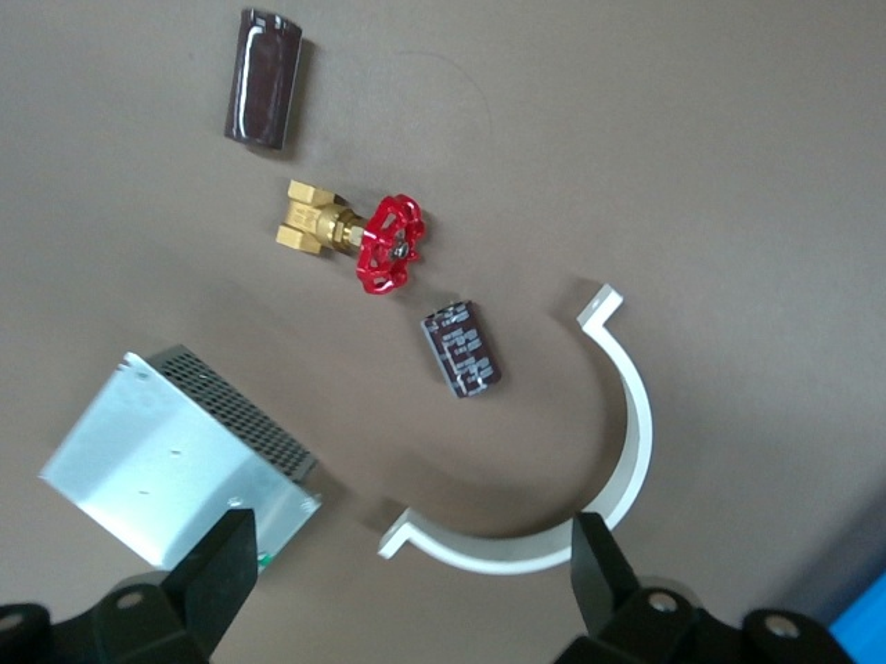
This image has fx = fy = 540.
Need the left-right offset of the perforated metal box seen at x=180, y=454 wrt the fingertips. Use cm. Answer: left by 13.6
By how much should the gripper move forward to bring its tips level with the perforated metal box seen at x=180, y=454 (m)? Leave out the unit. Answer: 0.127
